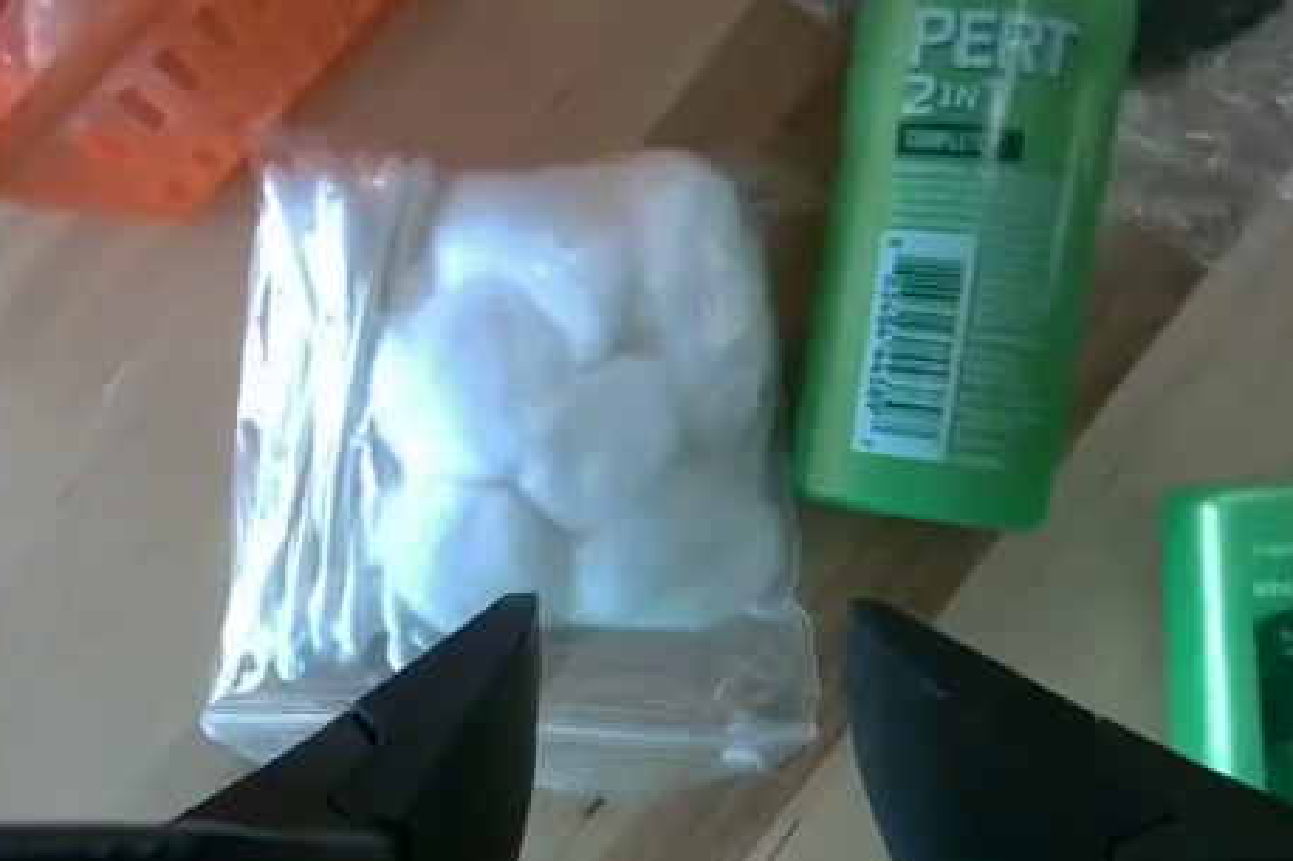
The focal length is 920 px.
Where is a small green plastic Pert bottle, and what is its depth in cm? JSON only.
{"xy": [989, 74], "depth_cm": 12.7}
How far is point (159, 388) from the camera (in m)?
0.159
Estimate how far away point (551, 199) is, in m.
0.136
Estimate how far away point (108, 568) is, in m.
0.159
